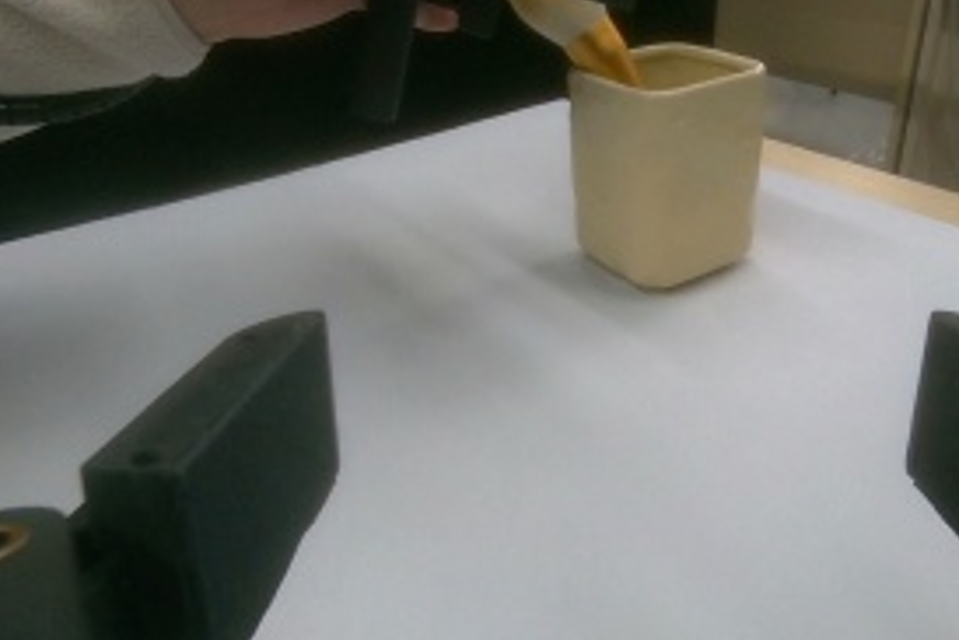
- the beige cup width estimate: 9 cm
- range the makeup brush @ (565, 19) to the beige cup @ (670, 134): 8 cm
